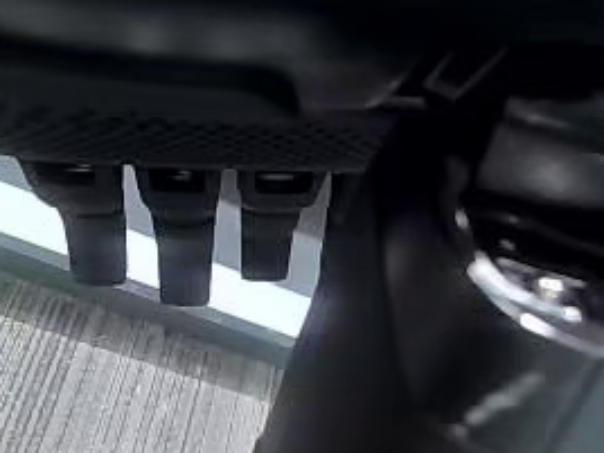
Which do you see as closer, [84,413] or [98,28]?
[98,28]

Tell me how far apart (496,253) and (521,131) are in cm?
1.1

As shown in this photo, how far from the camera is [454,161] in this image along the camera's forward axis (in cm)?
6.4

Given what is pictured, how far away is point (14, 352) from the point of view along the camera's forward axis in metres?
0.571

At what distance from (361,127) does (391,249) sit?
0.018m

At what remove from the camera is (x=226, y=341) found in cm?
66.5

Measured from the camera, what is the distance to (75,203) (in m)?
0.128

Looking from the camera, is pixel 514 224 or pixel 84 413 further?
pixel 84 413

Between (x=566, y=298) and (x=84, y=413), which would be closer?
(x=566, y=298)

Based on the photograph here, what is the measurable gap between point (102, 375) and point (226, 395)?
0.390 ft

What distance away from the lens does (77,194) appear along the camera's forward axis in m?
0.124

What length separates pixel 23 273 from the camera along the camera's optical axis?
60.8 cm

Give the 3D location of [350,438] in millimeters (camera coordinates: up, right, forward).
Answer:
(-21, 5, 66)

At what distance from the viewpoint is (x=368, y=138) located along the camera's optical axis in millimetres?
78

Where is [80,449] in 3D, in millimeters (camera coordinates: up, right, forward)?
(-189, -189, 554)

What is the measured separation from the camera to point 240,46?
6.0cm

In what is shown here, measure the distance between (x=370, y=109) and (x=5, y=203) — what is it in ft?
1.675

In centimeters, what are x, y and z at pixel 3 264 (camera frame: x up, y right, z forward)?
(-3.5, -27.2, 60.2)

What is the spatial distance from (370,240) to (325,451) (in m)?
0.022

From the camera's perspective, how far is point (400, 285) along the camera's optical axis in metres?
0.062

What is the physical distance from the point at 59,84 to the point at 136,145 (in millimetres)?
19
